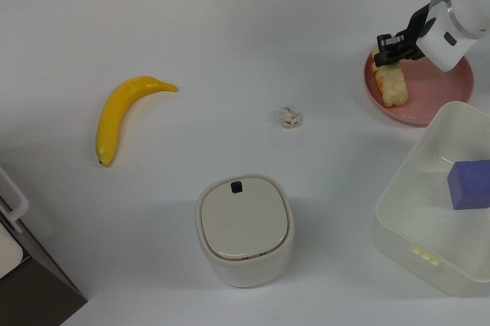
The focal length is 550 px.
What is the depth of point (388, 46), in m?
0.87
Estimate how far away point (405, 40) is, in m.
0.85
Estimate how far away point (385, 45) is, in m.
0.87
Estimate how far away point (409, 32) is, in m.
0.84
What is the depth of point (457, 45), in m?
0.77
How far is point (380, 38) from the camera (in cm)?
86.7
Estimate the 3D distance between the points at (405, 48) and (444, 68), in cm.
11.8
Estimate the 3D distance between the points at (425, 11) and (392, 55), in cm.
11.6
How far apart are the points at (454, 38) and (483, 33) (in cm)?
4.0
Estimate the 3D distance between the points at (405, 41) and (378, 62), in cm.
10.4
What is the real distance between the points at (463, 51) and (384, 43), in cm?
13.8
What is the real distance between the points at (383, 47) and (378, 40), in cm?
1.4
